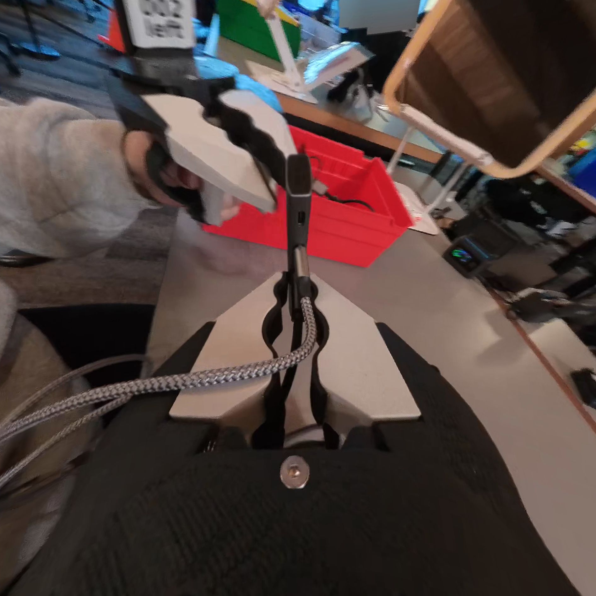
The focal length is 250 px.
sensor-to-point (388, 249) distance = 48.5 centimeters
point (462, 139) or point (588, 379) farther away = point (462, 139)
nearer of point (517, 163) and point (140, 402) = point (140, 402)
